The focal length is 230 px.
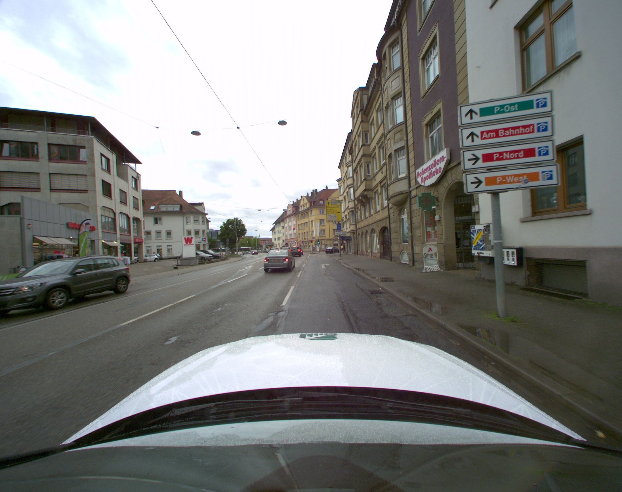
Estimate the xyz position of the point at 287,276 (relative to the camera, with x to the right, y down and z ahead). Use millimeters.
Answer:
(-1420, 1612, 12058)

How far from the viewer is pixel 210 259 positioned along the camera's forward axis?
33.1 metres

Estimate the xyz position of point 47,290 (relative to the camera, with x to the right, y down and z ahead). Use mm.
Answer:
(-8022, 1343, 6977)

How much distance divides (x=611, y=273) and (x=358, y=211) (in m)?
26.8

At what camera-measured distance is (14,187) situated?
75.3 feet

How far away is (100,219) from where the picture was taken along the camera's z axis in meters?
25.5

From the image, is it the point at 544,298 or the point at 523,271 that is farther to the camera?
the point at 523,271

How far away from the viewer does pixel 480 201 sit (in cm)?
798

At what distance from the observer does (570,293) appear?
5498 millimetres

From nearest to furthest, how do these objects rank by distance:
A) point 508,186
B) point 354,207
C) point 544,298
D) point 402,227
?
1. point 508,186
2. point 544,298
3. point 402,227
4. point 354,207

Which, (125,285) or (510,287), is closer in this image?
(510,287)

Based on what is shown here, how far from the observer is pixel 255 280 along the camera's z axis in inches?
430

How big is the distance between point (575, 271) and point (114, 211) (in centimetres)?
3906

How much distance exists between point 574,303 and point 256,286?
28.7 ft

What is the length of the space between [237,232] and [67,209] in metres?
46.0

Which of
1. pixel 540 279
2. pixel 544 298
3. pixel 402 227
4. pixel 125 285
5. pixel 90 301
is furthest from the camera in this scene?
pixel 402 227

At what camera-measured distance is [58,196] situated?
24.0m

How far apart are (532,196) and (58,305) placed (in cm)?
1433

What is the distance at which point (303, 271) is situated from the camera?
14.6 metres

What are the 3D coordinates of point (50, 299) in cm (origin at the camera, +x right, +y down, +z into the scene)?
(-793, 161, 698)

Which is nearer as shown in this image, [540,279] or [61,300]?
[540,279]

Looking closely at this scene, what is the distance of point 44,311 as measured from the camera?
6970 mm

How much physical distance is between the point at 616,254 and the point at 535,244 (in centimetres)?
171
